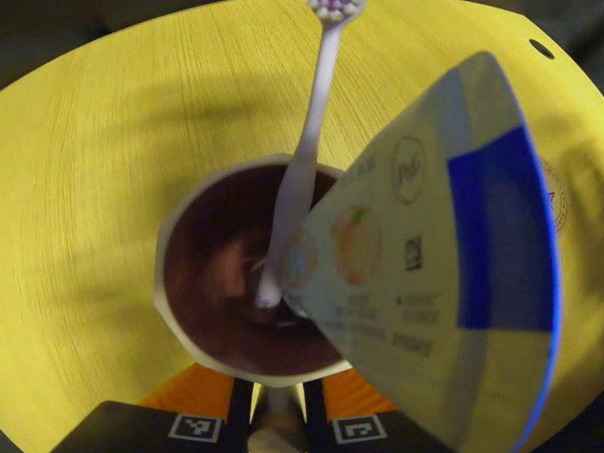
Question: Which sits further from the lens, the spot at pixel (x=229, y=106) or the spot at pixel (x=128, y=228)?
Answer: The spot at pixel (x=229, y=106)

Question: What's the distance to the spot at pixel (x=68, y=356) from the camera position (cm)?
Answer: 14.4 centimetres

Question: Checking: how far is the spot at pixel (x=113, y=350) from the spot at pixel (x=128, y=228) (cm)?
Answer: 9.8 centimetres

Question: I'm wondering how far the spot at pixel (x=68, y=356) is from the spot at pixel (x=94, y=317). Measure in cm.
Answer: 5.0 centimetres

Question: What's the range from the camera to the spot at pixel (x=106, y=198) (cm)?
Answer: 17.6 centimetres

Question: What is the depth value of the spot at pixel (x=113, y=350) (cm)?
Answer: 15.2 centimetres

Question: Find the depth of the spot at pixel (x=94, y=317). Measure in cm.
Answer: 15.6 centimetres

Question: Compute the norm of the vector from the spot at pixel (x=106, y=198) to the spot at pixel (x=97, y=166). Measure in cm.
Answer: 3.2 centimetres

